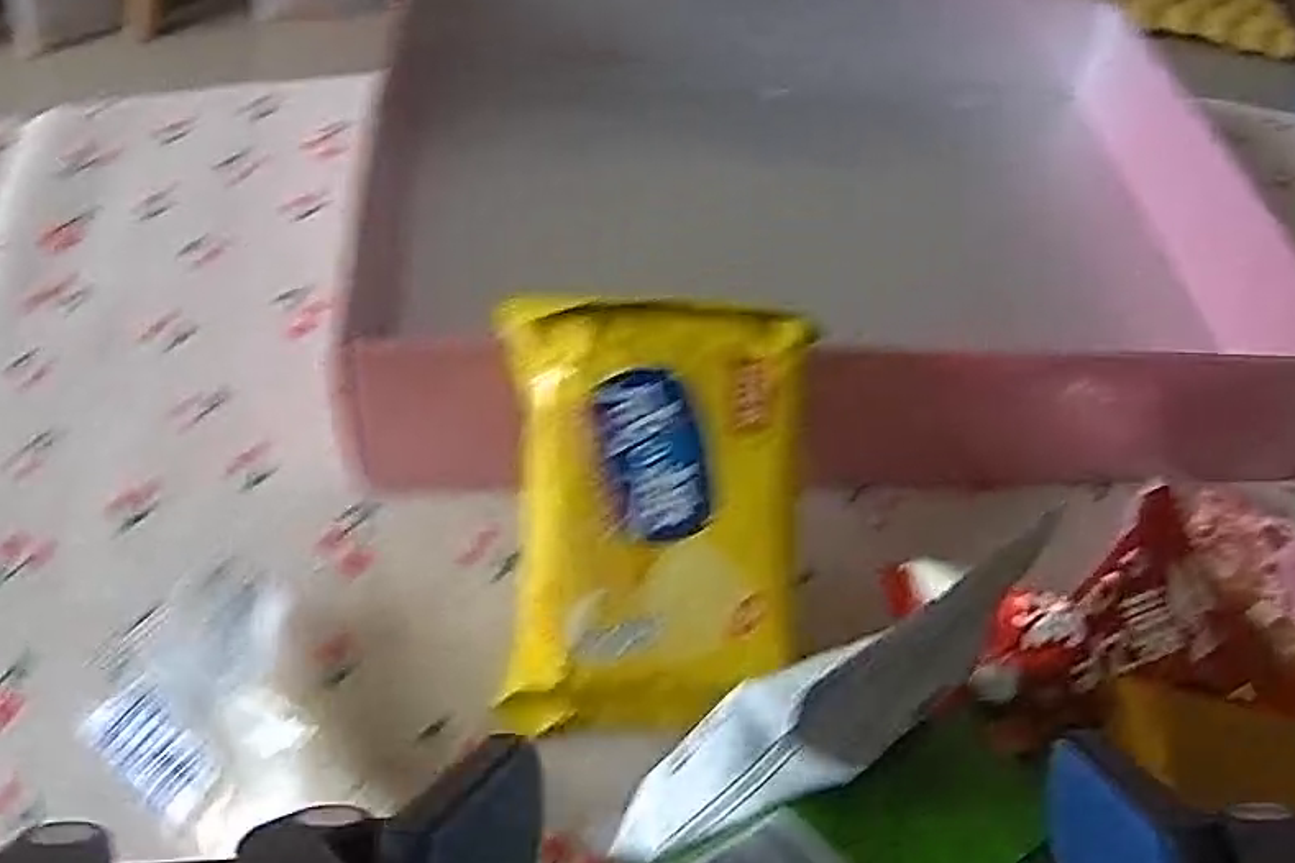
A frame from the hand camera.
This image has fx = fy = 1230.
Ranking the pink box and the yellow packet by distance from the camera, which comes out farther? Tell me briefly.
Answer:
The pink box is the more distant one.
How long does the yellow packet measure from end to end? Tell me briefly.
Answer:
It comes to about 8.2 cm.
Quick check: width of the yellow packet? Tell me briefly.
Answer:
Probably around 5.2 cm.
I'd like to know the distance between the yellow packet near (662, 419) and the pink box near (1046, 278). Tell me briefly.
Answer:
I get 17.8 cm.
